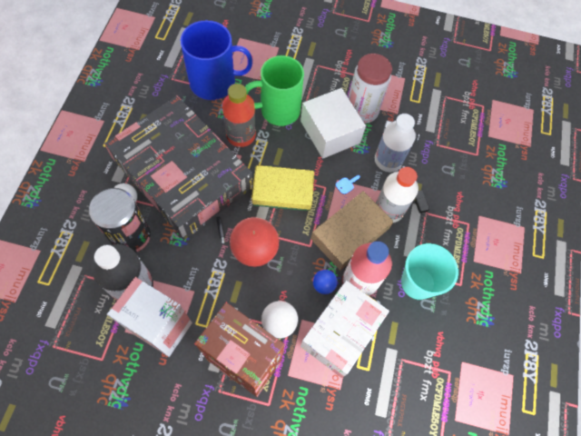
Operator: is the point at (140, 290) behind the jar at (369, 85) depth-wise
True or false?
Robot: False.
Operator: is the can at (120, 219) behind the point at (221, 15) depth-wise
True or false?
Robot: False.
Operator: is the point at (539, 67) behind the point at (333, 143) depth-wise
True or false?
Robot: True.
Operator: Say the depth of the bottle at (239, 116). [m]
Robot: 0.865 m.
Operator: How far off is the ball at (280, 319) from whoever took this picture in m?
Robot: 0.770 m.
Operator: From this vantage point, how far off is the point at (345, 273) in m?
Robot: 0.823 m.
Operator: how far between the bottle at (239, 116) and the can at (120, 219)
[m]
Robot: 0.264 m.
